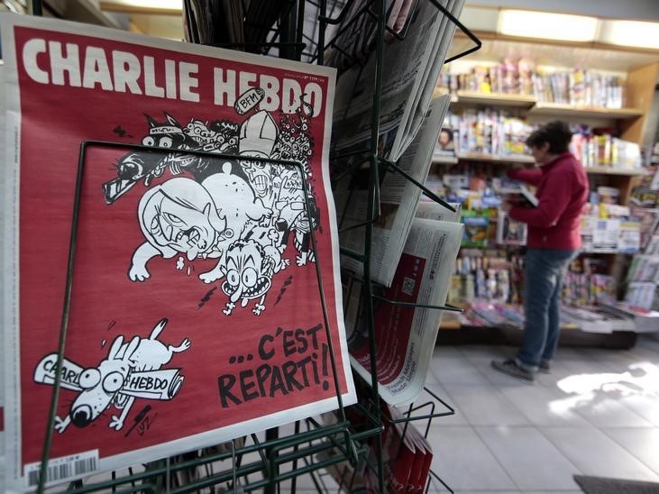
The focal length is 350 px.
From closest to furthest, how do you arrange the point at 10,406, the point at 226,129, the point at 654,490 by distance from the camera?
1. the point at 10,406
2. the point at 226,129
3. the point at 654,490

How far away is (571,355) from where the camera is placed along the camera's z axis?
221 centimetres

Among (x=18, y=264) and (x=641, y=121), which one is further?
(x=641, y=121)

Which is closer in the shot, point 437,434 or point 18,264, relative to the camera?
point 18,264

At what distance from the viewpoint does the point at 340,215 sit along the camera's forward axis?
0.64 meters

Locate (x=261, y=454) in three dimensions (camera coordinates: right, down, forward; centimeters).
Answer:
(-7, 22, 37)

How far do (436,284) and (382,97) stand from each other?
269mm

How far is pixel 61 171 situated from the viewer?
31 centimetres

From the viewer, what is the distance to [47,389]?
11.4 inches

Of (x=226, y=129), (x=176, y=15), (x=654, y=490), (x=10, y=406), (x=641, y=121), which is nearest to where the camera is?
(x=10, y=406)

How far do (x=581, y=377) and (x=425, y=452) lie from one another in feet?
6.51

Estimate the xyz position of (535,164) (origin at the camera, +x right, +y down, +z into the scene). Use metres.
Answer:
(1.31, -0.53, 2.24)

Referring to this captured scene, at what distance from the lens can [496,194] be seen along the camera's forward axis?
233 centimetres

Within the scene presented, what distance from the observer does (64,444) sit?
29 centimetres

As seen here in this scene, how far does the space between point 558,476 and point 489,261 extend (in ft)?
4.65

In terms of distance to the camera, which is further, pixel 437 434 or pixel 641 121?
pixel 641 121

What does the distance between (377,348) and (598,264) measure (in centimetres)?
273

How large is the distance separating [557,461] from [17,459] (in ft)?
5.22

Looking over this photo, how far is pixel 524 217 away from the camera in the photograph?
177 cm

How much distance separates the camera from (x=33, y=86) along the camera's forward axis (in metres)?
0.30

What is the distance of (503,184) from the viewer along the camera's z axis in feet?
7.72

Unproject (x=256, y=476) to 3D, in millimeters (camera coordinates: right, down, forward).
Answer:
(-251, 788, 1193)

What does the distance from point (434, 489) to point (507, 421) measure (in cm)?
57
